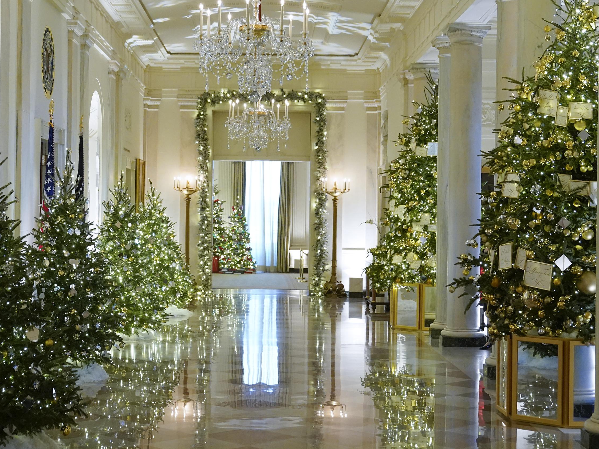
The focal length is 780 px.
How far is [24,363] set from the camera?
4.90 metres

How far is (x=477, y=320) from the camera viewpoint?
10.2m

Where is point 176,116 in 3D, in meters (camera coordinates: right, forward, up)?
(-2.72, 17.28, 2.38)

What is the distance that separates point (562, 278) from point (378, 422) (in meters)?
1.78

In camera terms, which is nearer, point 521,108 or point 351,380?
point 521,108

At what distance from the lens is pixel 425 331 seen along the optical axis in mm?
11755

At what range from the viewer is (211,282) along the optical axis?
57.5ft

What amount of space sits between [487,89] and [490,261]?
29.4ft

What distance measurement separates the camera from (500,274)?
6.39 m

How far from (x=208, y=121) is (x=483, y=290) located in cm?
1149

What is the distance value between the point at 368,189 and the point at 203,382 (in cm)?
1043

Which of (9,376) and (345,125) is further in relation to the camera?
(345,125)

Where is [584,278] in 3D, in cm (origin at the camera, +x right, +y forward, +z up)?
(211, 590, -40)

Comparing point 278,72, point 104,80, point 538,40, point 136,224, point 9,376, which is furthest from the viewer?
point 278,72

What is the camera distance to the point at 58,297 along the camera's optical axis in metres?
6.61

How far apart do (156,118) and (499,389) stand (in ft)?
39.9

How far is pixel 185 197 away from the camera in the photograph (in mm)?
17041

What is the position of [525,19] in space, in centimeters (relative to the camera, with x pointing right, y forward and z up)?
(207, 728, 188)

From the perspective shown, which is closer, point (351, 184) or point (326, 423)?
point (326, 423)

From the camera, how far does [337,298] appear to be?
54.3 feet

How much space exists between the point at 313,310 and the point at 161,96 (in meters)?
6.27

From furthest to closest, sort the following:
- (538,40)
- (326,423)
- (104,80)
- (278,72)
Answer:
(278,72), (104,80), (538,40), (326,423)

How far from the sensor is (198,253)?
17025 mm
